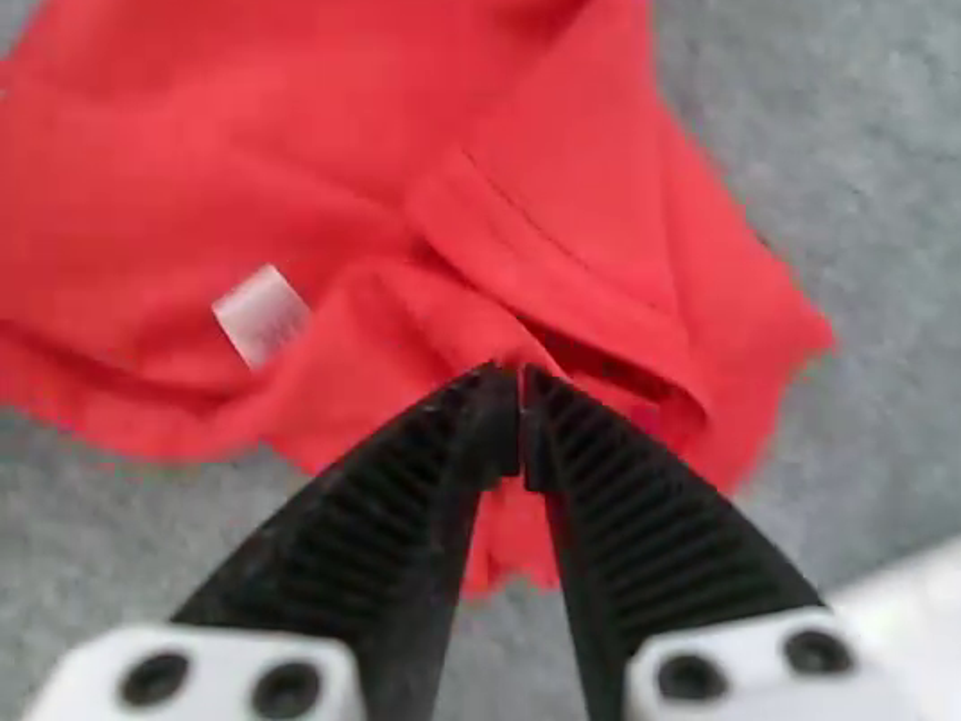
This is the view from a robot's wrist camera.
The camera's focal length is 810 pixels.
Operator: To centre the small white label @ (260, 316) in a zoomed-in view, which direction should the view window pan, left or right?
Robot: Left
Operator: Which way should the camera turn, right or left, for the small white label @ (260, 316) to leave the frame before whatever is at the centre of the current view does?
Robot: Right
